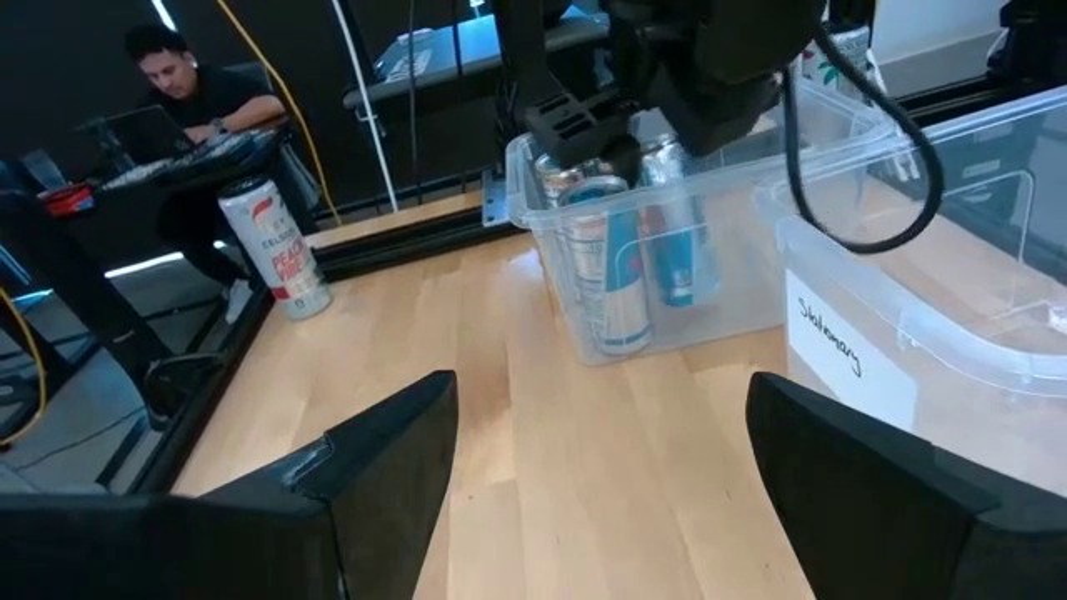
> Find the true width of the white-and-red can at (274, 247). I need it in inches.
2.3
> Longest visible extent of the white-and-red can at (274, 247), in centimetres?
15.9
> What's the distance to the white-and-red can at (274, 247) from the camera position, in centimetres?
57.4
